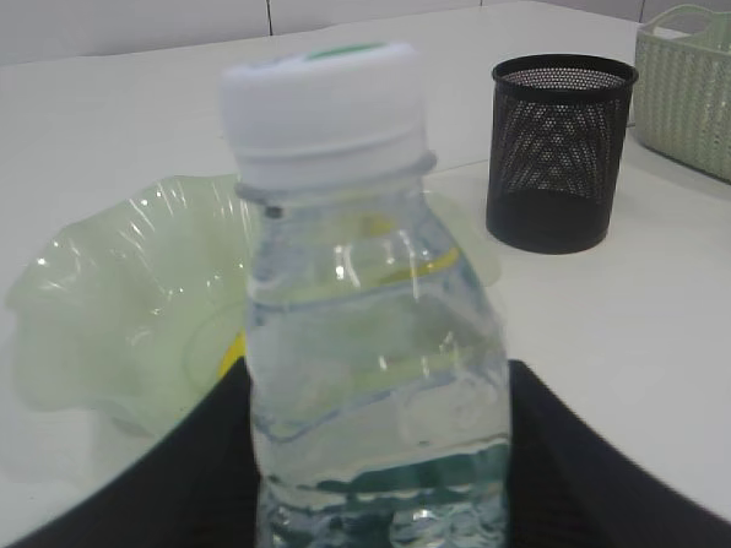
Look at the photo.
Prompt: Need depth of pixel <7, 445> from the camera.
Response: I'd estimate 270mm.

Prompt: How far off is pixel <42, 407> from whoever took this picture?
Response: It's roughly 220mm from the lens.

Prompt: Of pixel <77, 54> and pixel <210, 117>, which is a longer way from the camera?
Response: Probably pixel <77, 54>.

